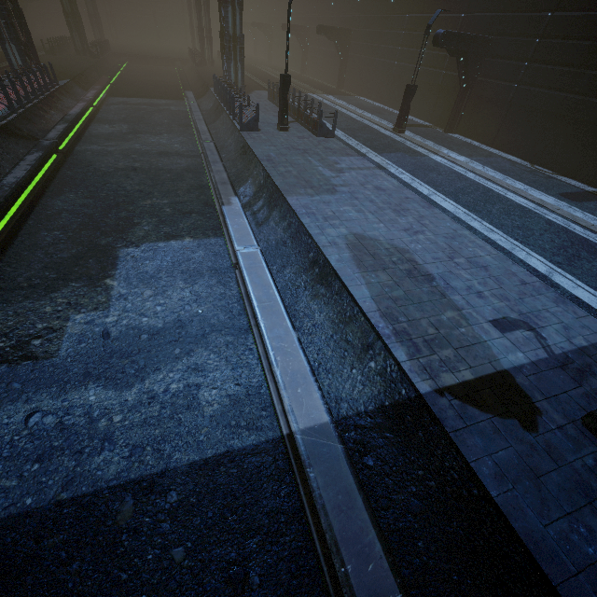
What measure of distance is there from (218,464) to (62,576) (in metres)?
2.06

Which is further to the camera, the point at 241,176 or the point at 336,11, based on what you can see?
the point at 336,11

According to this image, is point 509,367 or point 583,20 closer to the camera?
point 509,367

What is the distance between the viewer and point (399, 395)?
499 cm

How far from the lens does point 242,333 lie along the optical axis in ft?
22.0

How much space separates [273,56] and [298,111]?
47.0 metres

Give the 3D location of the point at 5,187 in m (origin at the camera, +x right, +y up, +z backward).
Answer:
(-9.16, 3.48, -9.32)

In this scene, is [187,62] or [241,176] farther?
[187,62]

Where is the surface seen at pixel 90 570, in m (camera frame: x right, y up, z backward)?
(-2.54, -3.33, -3.65)

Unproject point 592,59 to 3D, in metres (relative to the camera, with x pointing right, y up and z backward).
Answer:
(12.89, 10.48, -13.08)

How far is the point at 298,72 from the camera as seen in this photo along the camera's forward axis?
4297 cm

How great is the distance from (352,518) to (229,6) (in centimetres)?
2833

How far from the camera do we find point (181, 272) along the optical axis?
811cm

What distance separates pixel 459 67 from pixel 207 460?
23334 mm

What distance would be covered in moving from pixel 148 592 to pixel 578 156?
2117 cm

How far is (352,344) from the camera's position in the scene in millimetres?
6020

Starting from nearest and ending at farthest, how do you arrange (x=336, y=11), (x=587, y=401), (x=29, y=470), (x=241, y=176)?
(x=29, y=470), (x=587, y=401), (x=241, y=176), (x=336, y=11)

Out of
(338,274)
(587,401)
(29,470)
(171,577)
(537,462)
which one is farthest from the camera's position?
(338,274)

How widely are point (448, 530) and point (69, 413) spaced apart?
603 cm

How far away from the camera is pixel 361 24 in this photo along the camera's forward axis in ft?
91.6

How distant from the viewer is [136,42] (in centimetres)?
5844

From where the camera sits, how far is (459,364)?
17.1ft

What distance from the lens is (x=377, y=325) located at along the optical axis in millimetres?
5742
